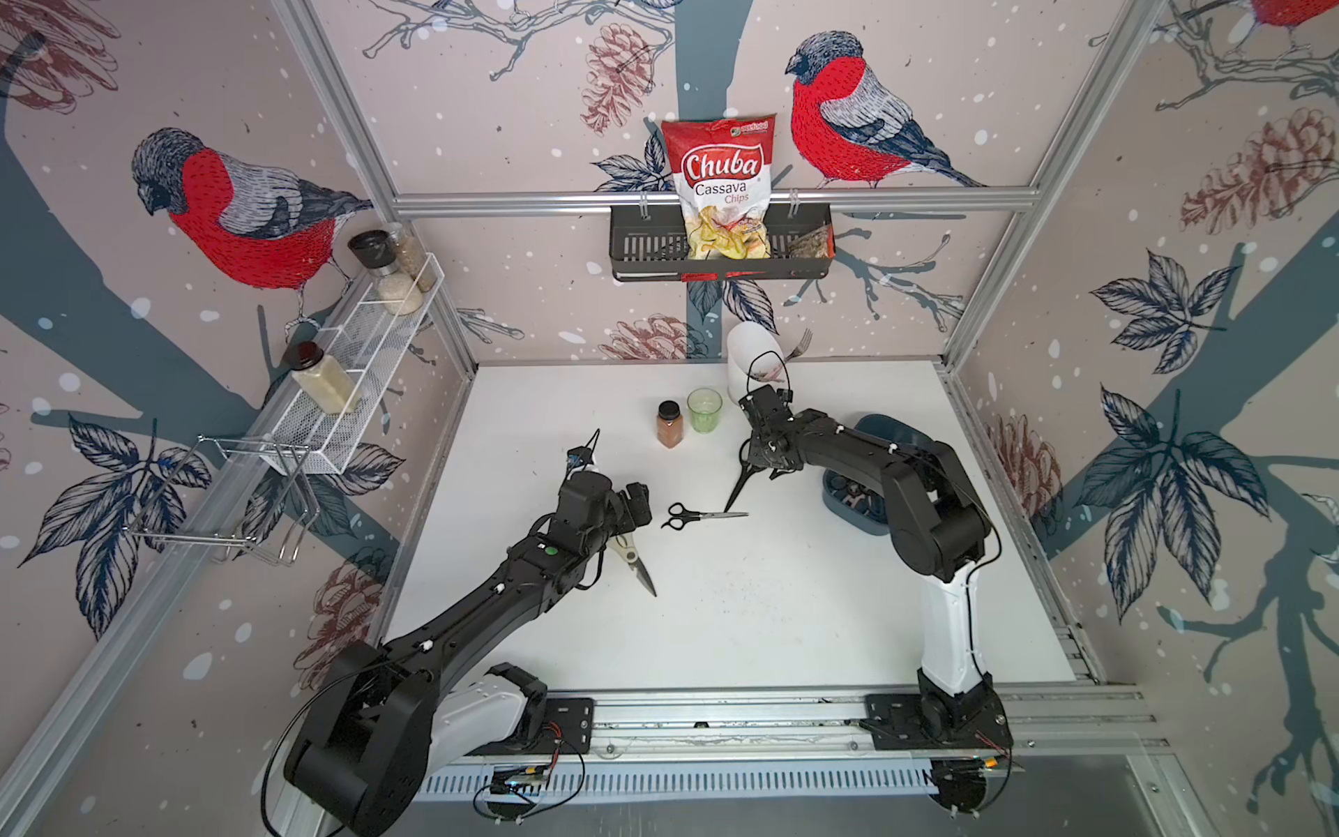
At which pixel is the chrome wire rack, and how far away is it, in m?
(263, 501), 0.700 m
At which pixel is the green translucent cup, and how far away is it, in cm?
(704, 404), 109.0 cm
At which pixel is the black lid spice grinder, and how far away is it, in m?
(376, 251), 0.787 m
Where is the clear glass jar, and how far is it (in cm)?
(411, 252), 86.3 cm
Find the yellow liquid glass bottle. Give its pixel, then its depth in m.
(323, 379), 0.673 m
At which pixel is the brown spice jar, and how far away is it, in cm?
(670, 418), 100.5 cm
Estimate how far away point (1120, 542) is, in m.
0.803
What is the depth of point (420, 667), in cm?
43.9
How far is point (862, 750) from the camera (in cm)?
73.3
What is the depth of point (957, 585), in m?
0.575
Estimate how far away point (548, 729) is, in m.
0.740
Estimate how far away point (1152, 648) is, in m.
0.746
